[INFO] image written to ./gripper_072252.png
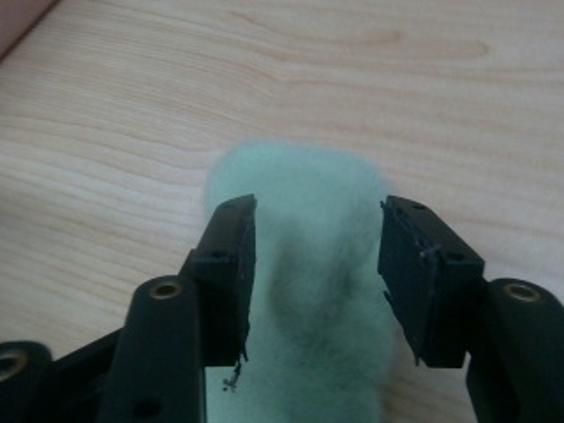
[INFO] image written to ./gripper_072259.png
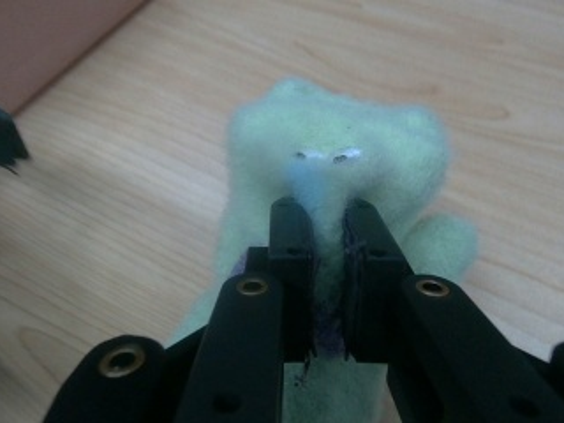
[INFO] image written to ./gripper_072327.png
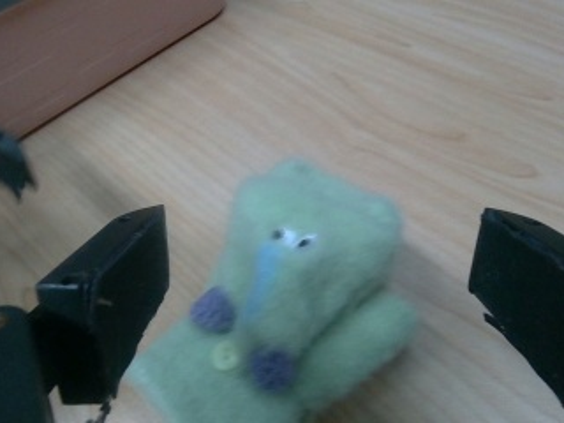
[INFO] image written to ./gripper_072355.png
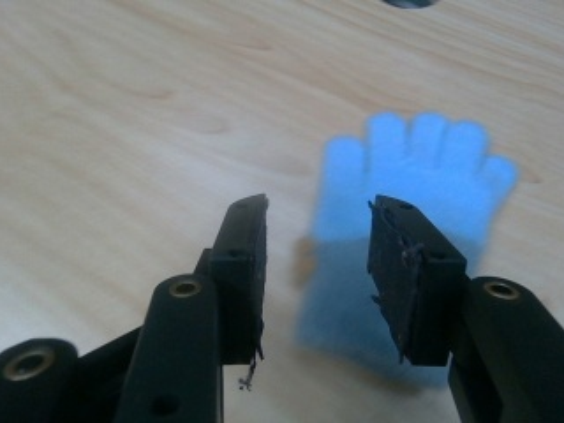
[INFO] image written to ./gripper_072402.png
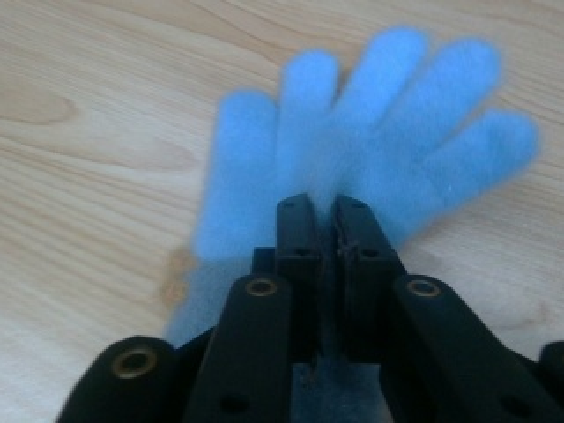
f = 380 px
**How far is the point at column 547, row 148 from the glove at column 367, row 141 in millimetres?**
roughly 67 mm

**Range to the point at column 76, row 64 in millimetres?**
roughly 145 mm

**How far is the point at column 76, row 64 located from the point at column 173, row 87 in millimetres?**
roughly 40 mm

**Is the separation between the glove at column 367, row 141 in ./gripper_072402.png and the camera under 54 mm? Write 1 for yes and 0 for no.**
0

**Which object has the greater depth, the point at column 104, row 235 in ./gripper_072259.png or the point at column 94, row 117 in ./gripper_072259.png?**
the point at column 94, row 117 in ./gripper_072259.png

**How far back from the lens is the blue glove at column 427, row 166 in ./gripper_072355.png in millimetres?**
roughly 177 mm

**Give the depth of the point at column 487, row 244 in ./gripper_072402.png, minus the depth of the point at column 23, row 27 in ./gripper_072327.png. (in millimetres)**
-96 mm

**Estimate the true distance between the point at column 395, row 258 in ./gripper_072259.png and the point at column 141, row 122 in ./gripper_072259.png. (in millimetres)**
roughly 196 mm

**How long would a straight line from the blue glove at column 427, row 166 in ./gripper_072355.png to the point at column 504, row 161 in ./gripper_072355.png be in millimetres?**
roughly 39 mm

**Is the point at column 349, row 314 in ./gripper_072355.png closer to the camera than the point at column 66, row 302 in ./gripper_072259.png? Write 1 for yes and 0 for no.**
1

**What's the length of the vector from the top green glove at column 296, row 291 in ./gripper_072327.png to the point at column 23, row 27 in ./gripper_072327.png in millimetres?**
roughly 218 mm

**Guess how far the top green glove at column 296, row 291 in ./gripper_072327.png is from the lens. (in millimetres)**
roughly 124 mm

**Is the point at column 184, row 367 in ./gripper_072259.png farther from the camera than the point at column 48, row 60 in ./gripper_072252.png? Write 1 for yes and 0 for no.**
0

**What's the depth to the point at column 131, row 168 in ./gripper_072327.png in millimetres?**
roughly 230 mm

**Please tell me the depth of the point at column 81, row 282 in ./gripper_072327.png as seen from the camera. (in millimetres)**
roughly 63 mm

